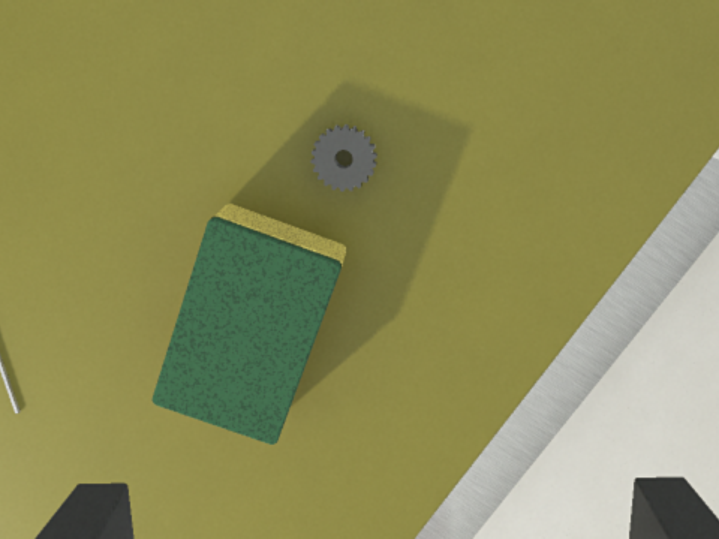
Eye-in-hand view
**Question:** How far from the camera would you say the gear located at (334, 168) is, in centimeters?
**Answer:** 39.8

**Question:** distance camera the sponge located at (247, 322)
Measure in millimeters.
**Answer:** 390

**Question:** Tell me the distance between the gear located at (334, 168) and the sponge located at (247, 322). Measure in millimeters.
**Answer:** 87

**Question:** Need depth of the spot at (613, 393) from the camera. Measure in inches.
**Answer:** 44.7

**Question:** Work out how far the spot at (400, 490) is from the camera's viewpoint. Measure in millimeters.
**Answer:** 454

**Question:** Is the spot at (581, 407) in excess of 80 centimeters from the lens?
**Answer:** Yes

